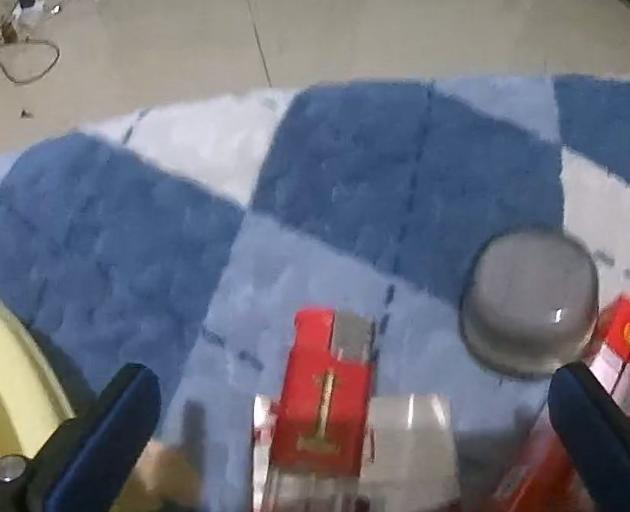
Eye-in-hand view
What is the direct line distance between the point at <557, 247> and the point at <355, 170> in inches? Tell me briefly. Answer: Straight line: 3.6in.
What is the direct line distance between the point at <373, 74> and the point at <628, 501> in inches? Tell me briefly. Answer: Straight line: 41.8in.
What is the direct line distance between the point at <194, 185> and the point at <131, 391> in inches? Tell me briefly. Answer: Straight line: 4.6in.
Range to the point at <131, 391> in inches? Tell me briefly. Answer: Maybe 3.8in.
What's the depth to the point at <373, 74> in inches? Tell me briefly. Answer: Around 40.1in.
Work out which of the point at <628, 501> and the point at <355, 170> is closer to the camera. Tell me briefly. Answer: The point at <628, 501> sits closer.
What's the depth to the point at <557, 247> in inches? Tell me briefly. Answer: Looks like 5.9in.
